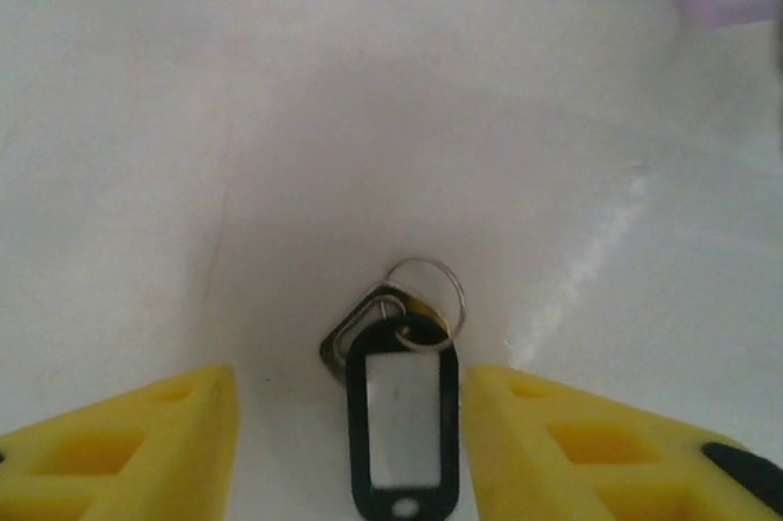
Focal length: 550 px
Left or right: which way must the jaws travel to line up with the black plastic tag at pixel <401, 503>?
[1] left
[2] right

2

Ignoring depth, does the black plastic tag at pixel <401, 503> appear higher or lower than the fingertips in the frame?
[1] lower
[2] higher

1

